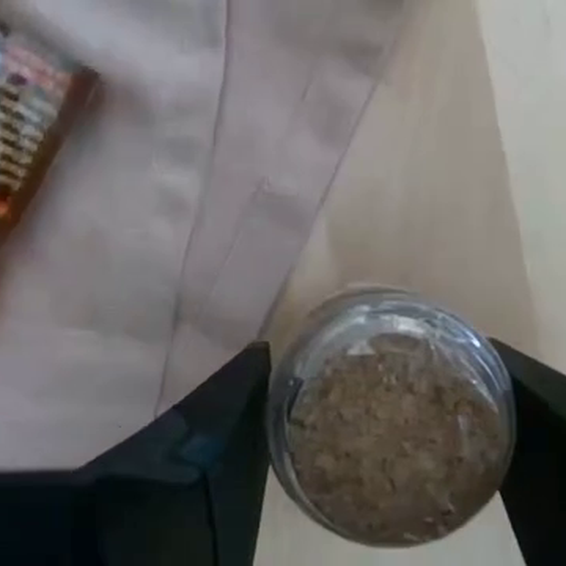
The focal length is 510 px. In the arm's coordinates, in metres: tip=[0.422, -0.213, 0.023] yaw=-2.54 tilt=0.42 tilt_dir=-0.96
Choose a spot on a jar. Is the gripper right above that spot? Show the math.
Jar: at (389, 412)
Where the gripper would land: (371, 369)
Error right in the image ≈ -0.001 m
Error up in the image ≈ -0.002 m
Image right, in the arm's axes = (cos(yaw), sin(yaw)) = (cos(-2.54), sin(-2.54)) = (-0.824, -0.566)
Image up, in the arm's axes = (-sin(yaw), cos(yaw)) = (0.566, -0.824)
Move = error right * image right + error up * image up = -0.001 * (-0.824, -0.566) + (-0.002) * (0.566, -0.824) = (0.000, 0.002) m
Goal = tip + move = (0.422, -0.213) + (0.000, 0.002) = (0.422, -0.211) m
Length of the move = sqrt(0.000^2 + 0.002^2) = 0.002 m
Lined up (within 0.02 m)? 0.002 < 0.02, so yes
